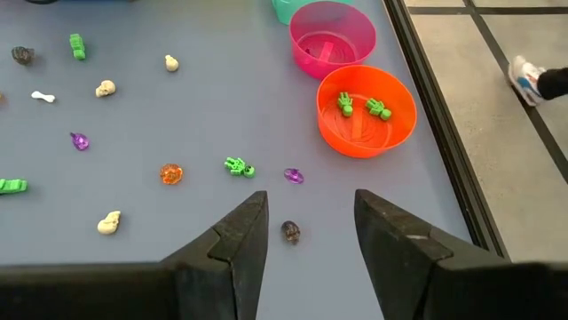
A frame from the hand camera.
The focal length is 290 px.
Relative to the point where the closed fingertips meet, find the position of the dark trinket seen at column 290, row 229 along the camera axes x right, y down, z forward. Give the answer in cm.
Answer: -0.3, 5.5, 18.7
